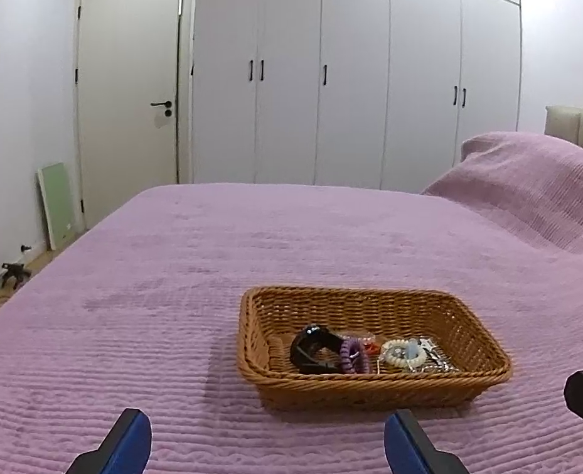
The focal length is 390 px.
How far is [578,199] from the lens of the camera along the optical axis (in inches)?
41.11

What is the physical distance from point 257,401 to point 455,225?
102.6 cm

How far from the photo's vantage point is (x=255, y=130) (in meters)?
2.198

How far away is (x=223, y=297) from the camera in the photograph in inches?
22.91

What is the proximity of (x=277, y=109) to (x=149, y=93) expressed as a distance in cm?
105.9

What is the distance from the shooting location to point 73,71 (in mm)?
2447

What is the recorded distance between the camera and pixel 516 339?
20.52 inches

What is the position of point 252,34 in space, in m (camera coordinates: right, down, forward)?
(-0.203, -1.186, 2.019)

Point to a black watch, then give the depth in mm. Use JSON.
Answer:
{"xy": [314, 347], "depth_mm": 405}

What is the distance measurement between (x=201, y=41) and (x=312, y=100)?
0.733m

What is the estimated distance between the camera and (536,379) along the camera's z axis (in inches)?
16.64

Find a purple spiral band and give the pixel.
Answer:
(351, 356)

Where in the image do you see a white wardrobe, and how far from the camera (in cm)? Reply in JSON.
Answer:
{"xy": [342, 71], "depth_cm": 212.2}

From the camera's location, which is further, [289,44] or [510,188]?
[289,44]

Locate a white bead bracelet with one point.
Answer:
[401, 353]

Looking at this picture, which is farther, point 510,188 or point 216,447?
point 510,188

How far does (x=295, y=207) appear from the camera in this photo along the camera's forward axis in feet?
3.948

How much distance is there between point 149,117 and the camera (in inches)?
102.99

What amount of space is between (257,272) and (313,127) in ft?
5.579

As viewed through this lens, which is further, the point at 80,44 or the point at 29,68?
the point at 80,44

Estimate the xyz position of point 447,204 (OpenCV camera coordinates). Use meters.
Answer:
(0.653, -0.156, 1.539)

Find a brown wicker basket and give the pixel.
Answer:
[273, 372]
